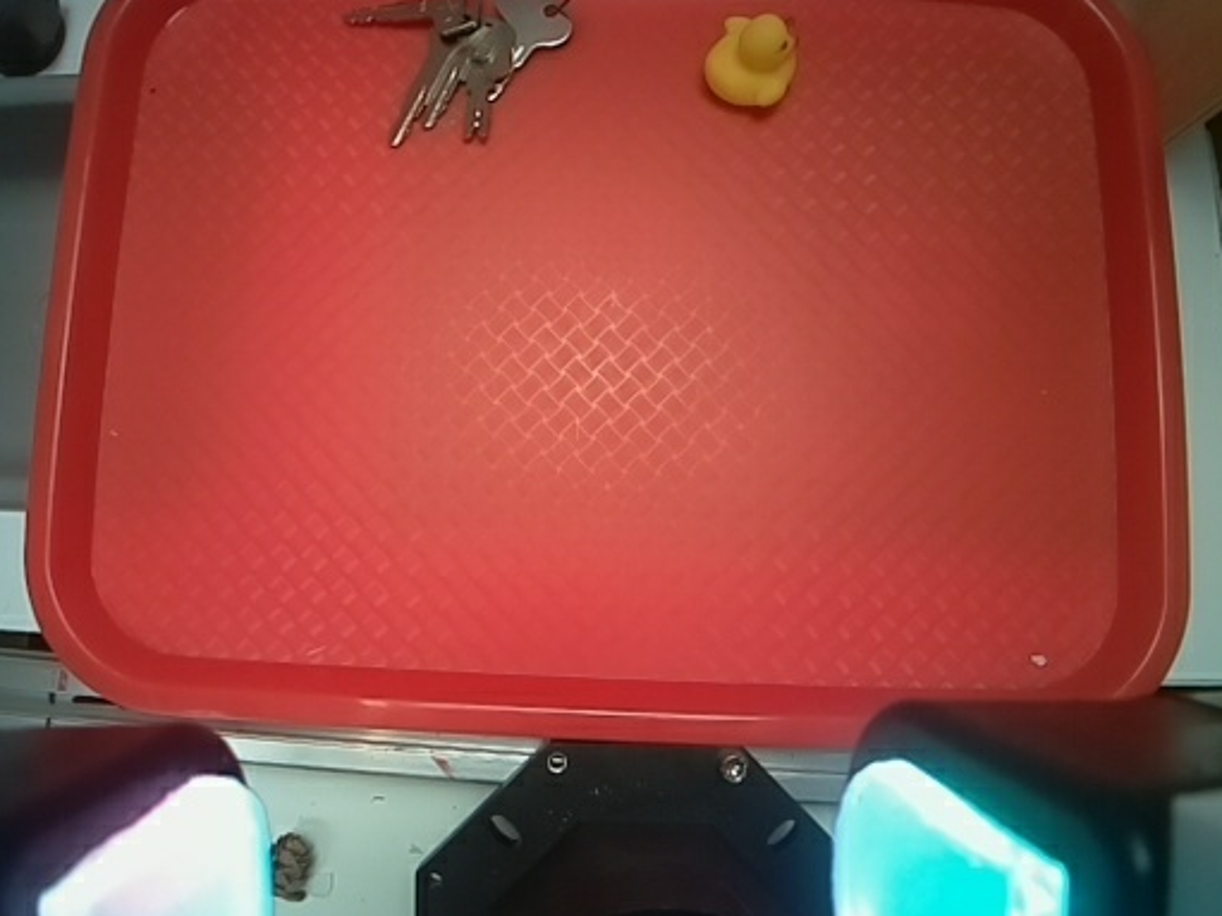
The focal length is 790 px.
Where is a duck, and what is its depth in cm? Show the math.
Position in the image: (749, 63)
Endpoints: (706, 60), (795, 60)
Size in the image = 795 - 706 = 89 px
Real size: about 3.2 cm
Distance from the camera = focal length * real size / size in the image = 790 * 3.2 / 89 = 28.4 cm
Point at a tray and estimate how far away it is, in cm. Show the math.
Position in the image: (661, 414)
Endpoints: (51, 308), (1177, 350)
Size in the image = sqrt((1177 - 51)^2 + (350 - 308)^2) = 1127 px
Real size: about 41.3 cm
Distance from the camera = focal length * real size / size in the image = 790 * 41.3 / 1127 = 29.0 cm
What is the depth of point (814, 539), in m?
0.28
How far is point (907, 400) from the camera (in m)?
0.28
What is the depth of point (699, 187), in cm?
29.5
